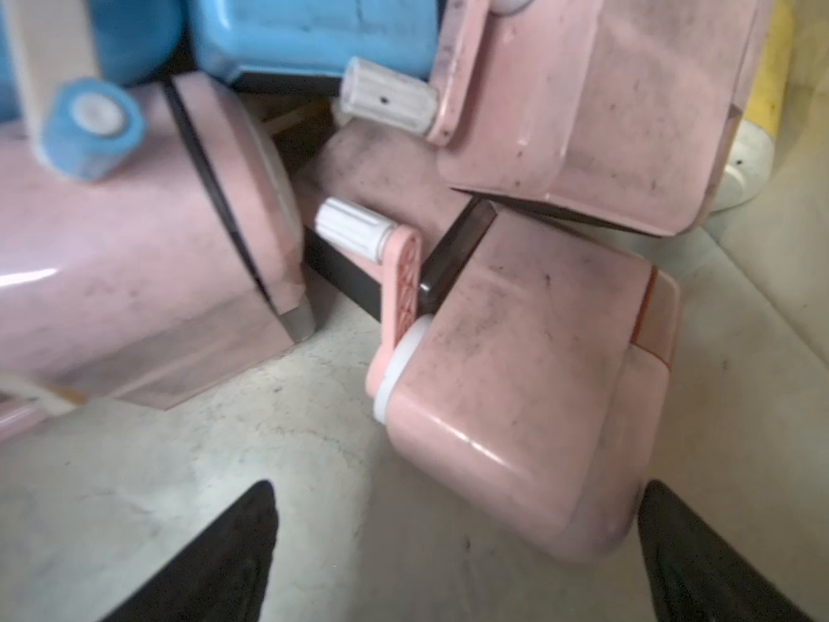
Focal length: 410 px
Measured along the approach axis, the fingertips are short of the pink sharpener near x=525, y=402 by 1 cm.
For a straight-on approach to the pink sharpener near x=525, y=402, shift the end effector 2 cm to the right and 2 cm up.
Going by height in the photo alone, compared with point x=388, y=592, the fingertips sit higher.
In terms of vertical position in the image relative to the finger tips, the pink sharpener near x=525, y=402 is further up.
